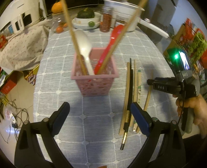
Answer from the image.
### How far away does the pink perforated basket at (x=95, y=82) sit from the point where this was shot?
14 centimeters

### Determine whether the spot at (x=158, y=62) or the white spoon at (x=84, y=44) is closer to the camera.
the white spoon at (x=84, y=44)

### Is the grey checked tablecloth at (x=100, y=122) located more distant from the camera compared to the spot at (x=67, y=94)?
no

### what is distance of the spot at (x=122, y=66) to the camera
26 centimeters

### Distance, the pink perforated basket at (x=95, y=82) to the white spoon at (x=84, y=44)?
8 centimeters

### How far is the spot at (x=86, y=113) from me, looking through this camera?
19 centimeters

